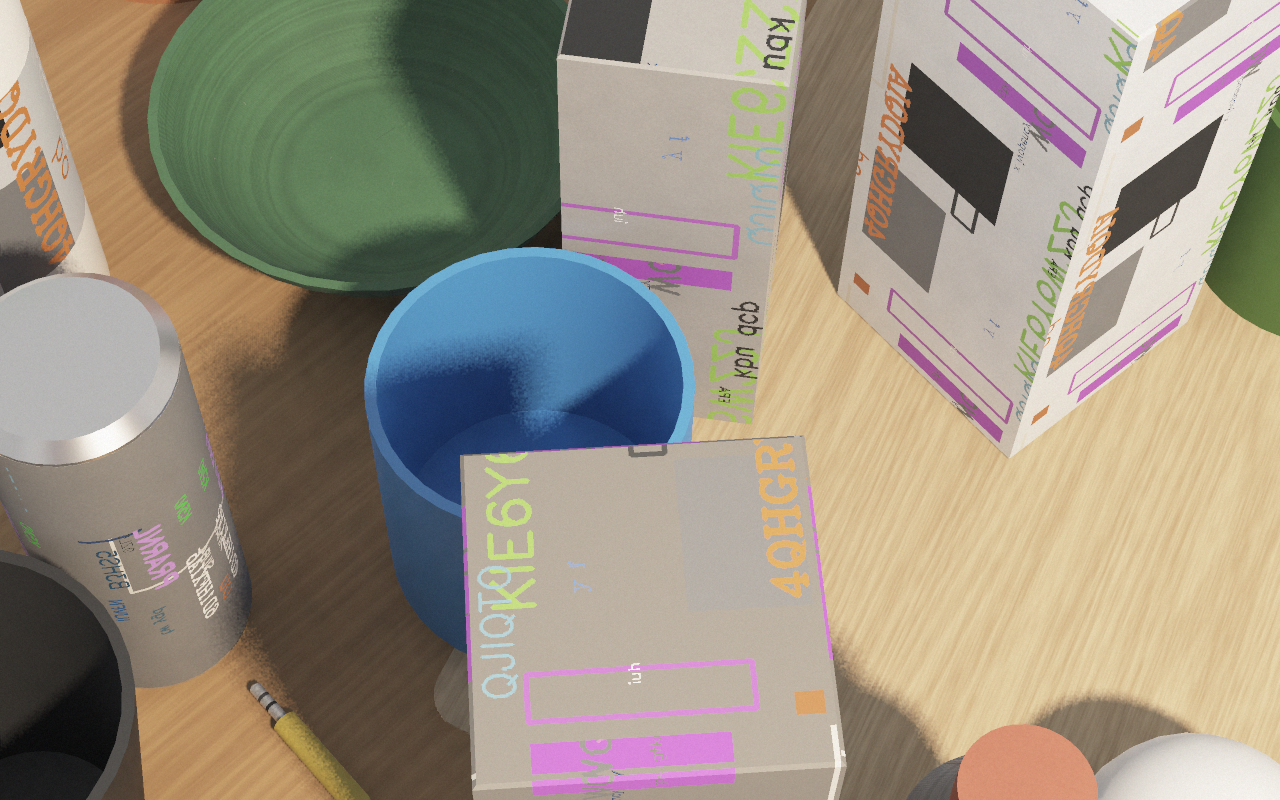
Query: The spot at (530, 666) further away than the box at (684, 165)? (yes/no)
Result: no
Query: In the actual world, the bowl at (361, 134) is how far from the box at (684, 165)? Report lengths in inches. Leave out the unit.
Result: 7.3
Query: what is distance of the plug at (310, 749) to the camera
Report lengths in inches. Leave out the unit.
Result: 24.1
